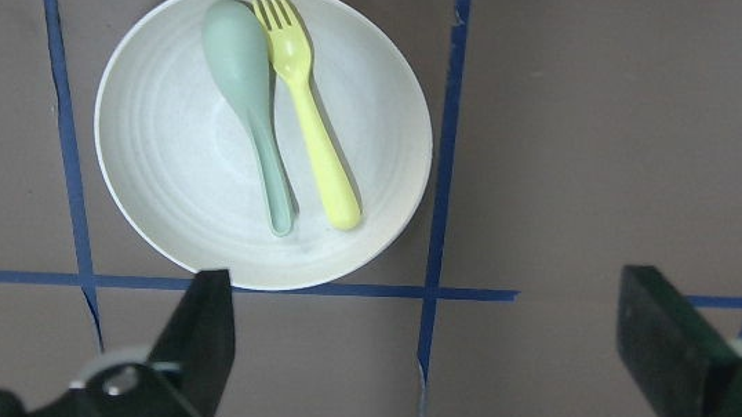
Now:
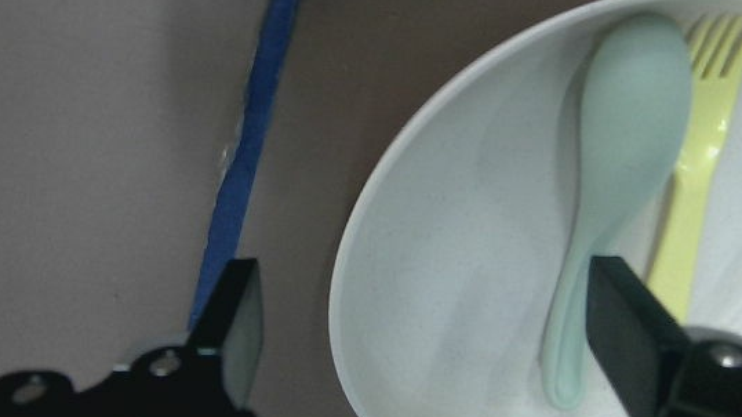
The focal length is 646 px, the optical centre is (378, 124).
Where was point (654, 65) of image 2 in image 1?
[226, 24]
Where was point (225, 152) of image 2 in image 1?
[53, 108]
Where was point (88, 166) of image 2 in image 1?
out of view
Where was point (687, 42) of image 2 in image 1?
[252, 10]
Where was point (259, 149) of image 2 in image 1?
[69, 104]
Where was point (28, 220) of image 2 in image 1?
out of view
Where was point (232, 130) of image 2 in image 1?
[53, 96]
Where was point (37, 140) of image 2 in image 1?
out of view
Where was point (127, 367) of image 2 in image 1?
on the gripper
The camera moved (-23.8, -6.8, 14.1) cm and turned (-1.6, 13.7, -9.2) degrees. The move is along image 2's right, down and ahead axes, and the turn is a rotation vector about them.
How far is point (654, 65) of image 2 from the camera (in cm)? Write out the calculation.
Match in image 1: (226, 24)
Lens distortion: small
Corrected for the turn = (226, 24) rotated by (1.6, -13.7, 9.2) degrees = (71, -43)
Disparity in x = 71 − 654 = -583 px
Pixels from centre = 71 − 378 = -307 px
Depth = (focal length × move right − pixels from centre × move ahead) / disparity = (646 × (-23.8) − (-307) × 14.1) / (-583) = (-15374.8 − (-4328.7)) / (-583) = -11046.1 / (-583) = 18.9 cm
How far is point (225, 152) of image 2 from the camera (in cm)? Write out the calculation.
Match in image 1: (53, 108)
Lens distortion: small
Corrected for the turn = (53, 108) rotated by (1.6, -13.7, 9.2) degrees = (-162, 11)
Disparity in x = -162 − 225 = -387 px
Pixels from centre = -162 − 378 = -540 px
Depth = (focal length × move right − pixels from centre × move ahead) / disparity = (646 × (-23.8) − (-540) × 14.1) / (-387) = (-15374.8 − (-7614)) / (-387) = -7760.8 / (-387) = 20.1 cm
